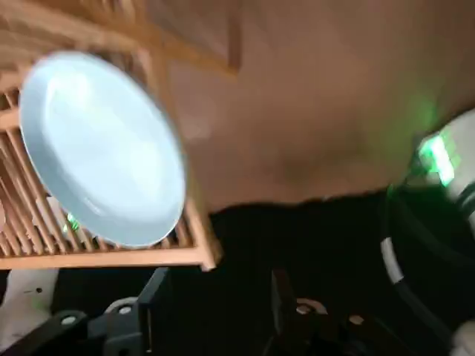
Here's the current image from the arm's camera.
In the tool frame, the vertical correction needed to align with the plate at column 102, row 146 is 72 millimetres up.
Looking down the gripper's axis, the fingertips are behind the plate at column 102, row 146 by 121 millimetres.
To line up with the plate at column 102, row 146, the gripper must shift left.
